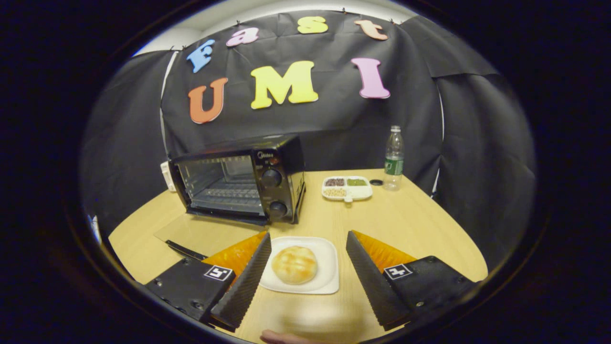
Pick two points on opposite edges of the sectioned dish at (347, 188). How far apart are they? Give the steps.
Physical size ≈ 16.4 cm
Edge pixels: (321, 189), (372, 189)
Size in pixels = 372 - 321 = 51 px
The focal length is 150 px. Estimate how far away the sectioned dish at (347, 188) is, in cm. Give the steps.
Distance from the camera = focal length * physical size / size in pixels = 150 * 16.4 / 51 = 48.2 cm
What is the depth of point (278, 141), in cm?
31.3
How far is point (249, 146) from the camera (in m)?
0.29
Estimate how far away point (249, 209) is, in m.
0.35
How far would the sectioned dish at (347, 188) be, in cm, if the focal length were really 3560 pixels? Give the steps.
Distance from the camera = focal length * physical size / size in pixels = 3560 * 16.4 / 51 = 1144.8 cm
